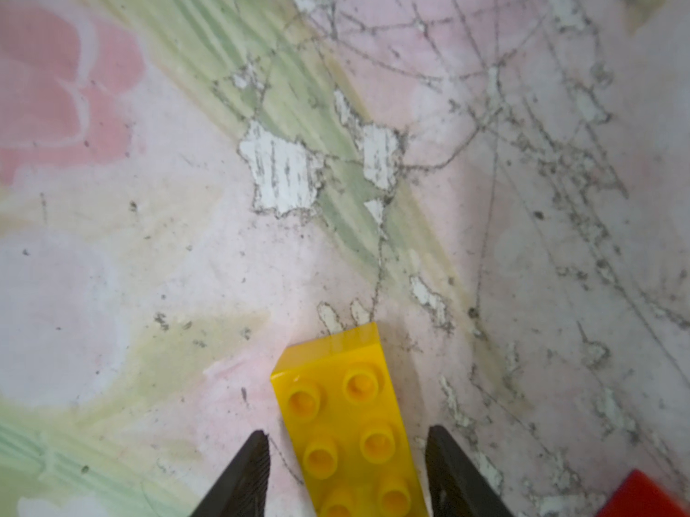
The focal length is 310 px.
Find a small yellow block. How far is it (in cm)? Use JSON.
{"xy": [331, 383], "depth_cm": 8.3}
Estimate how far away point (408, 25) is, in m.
0.09
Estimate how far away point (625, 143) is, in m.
0.09
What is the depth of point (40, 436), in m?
0.11
